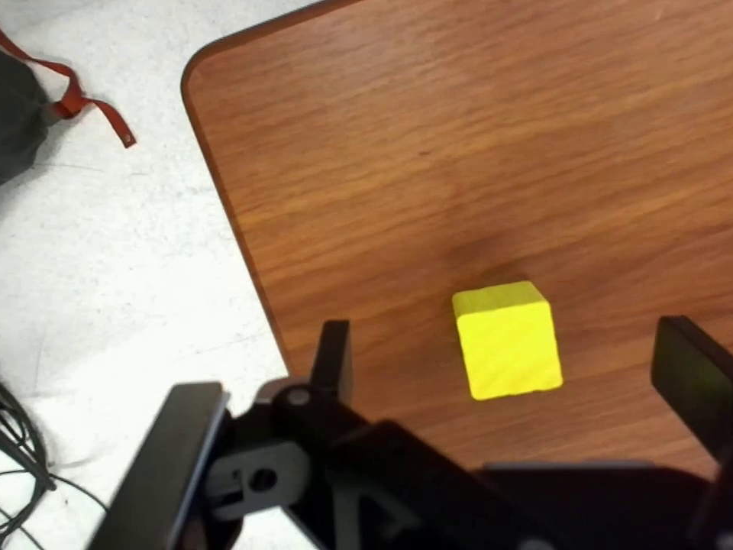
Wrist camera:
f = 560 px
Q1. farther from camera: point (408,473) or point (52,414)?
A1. Point (52,414).

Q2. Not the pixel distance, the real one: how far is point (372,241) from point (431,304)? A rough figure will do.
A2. About 31 mm.

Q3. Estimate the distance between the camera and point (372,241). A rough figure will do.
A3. About 198 mm.

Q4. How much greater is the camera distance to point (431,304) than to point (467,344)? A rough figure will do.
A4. About 39 mm.

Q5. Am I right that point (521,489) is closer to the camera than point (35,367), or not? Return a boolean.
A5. True

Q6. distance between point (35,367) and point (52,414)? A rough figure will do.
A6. About 89 mm.

